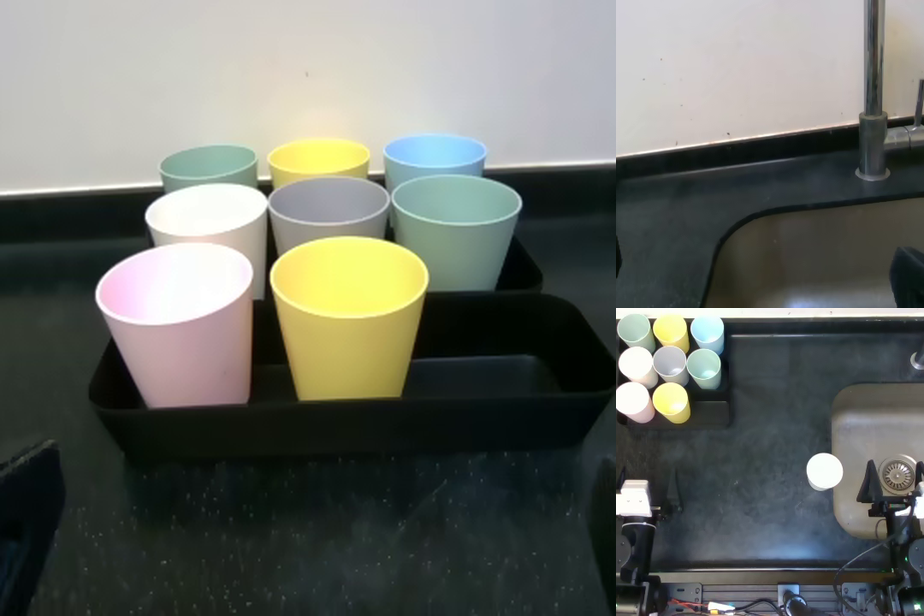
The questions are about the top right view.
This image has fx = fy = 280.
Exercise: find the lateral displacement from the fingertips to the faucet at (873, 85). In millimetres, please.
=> Probably 144 mm right.
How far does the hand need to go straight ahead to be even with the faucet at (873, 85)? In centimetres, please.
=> 28.5 cm from the fingertips.
